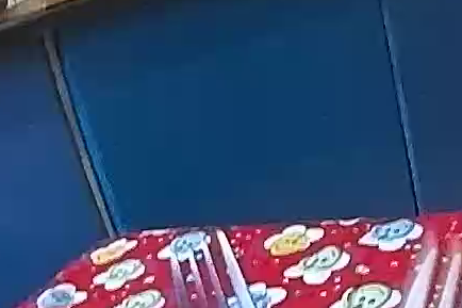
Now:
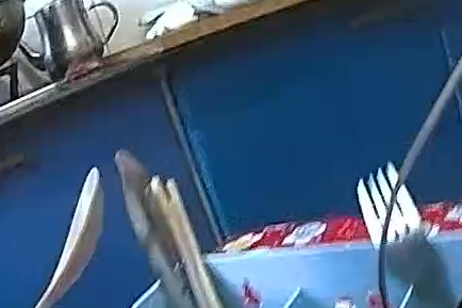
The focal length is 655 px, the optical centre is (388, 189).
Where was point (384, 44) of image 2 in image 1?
[313, 8]
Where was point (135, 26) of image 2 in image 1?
out of view
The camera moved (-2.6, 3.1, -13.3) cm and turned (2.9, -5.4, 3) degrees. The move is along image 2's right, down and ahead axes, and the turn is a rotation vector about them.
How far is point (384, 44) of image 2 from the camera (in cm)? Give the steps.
In image 1: (313, 8)
Lens distortion: too large to triangulate
Depth by eye ≈ 99.9 cm
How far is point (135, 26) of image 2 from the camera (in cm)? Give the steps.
In image 1: out of view, so can't triangulate
Depth by eye ≈ 123.6 cm
